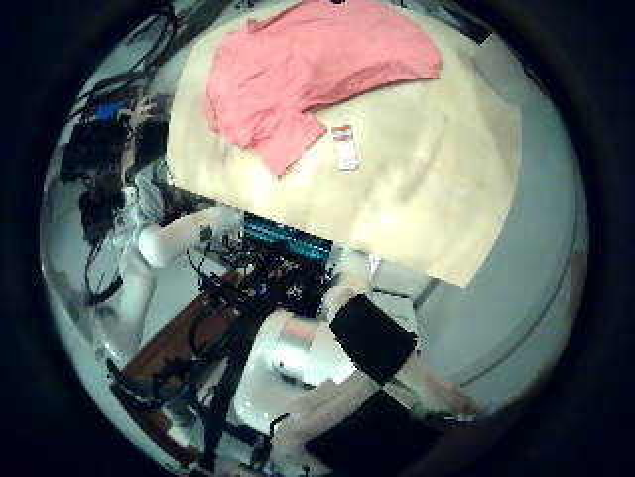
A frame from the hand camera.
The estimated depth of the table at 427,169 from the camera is 239 mm.
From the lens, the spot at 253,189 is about 390 mm away.
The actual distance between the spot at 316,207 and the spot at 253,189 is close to 189 mm.
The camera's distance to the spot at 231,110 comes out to 308 mm.
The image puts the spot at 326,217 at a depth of 354 mm.
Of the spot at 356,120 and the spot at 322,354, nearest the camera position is the spot at 322,354.
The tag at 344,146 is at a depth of 278 mm.
